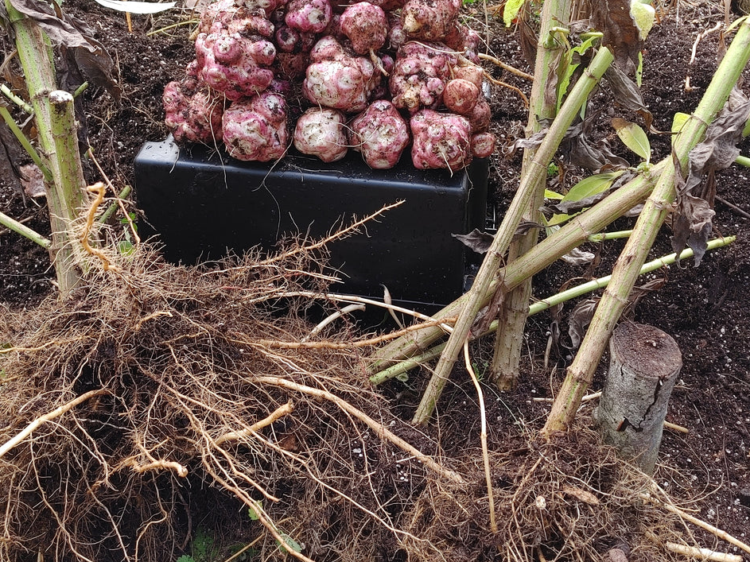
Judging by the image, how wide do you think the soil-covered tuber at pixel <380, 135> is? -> about 0.053 m
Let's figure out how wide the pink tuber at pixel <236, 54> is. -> about 0.077 m
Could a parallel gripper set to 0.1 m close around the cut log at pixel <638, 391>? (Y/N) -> Y
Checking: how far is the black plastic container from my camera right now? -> about 1.010 m
